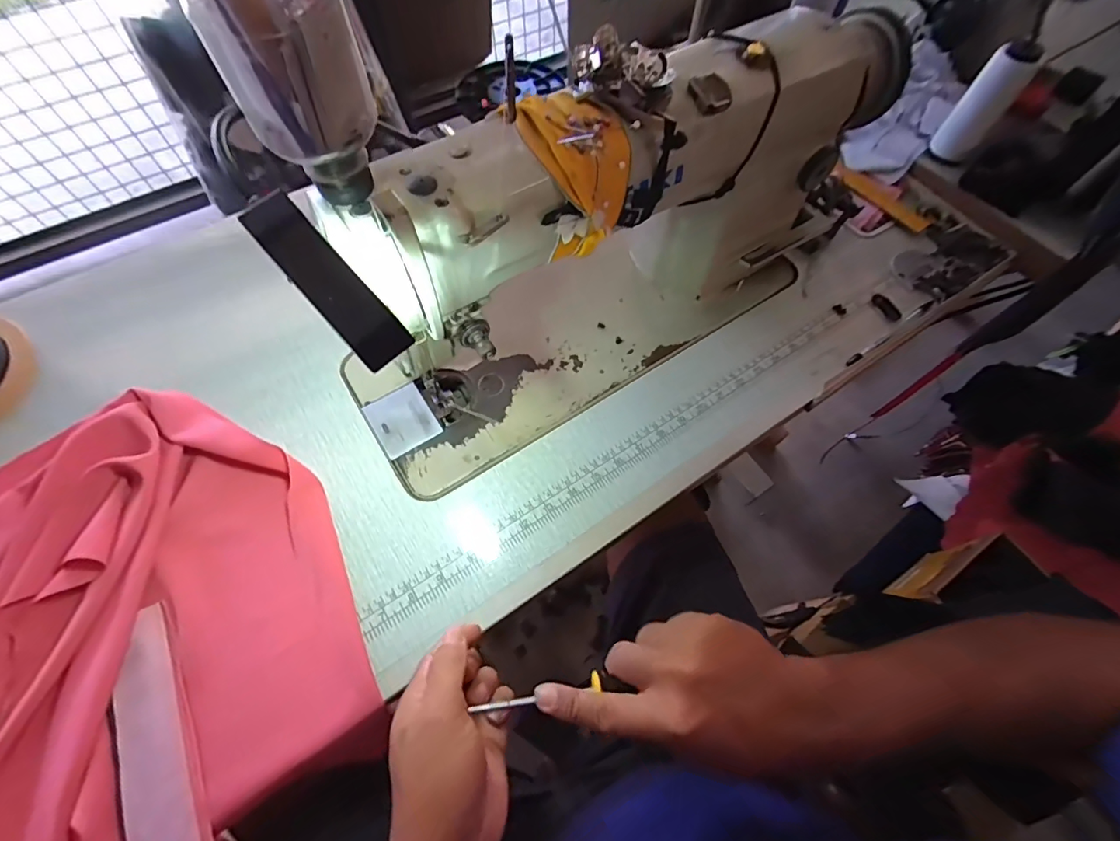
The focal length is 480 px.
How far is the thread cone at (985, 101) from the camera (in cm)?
53.8
